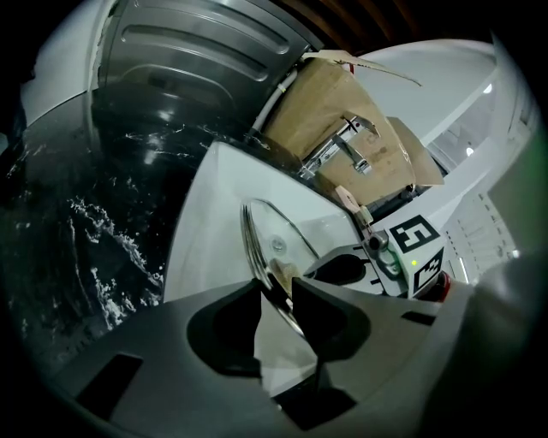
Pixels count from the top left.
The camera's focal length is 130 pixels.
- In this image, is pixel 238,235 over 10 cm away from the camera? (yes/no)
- Yes.
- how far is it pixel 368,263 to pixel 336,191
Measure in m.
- 0.304 m.
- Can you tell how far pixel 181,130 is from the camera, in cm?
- 12.6 cm.
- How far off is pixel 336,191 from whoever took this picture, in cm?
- 40.3 cm.
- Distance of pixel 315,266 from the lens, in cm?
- 18.9 cm.
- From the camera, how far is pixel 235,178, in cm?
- 24.9 cm.
